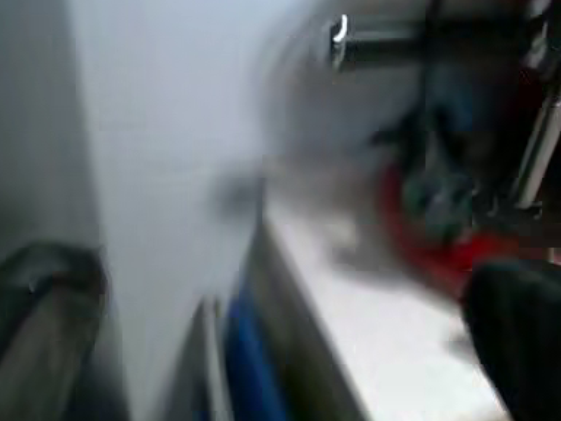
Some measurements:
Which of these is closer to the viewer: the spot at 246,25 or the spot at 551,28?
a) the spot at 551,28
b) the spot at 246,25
a) the spot at 551,28
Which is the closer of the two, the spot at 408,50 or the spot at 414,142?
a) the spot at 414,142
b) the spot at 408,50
b) the spot at 408,50
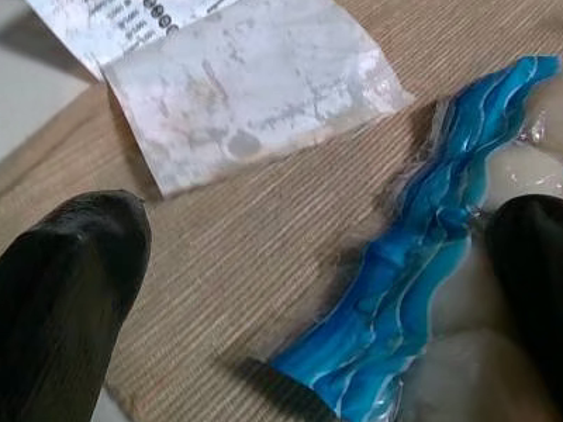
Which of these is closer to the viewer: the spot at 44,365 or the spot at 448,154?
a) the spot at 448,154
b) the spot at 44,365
b) the spot at 44,365
